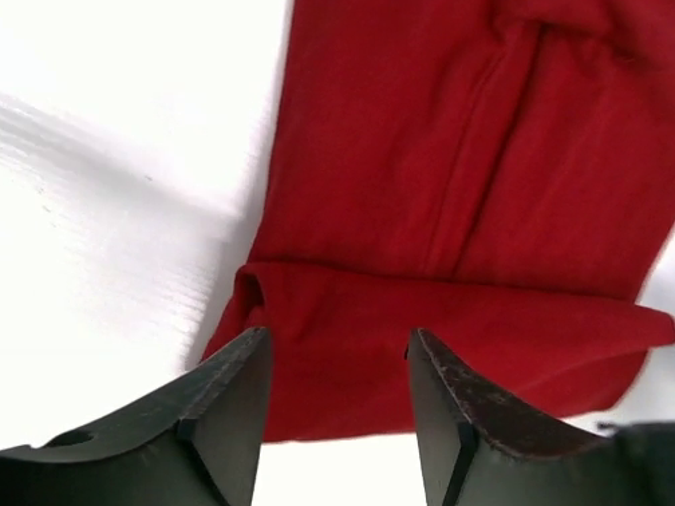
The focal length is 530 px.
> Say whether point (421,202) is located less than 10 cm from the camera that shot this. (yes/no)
no
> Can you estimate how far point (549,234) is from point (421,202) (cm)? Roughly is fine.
approximately 8 cm
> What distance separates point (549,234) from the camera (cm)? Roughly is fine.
approximately 27 cm
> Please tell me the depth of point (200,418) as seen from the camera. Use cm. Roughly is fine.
approximately 9 cm
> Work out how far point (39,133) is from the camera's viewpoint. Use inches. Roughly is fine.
approximately 7 in
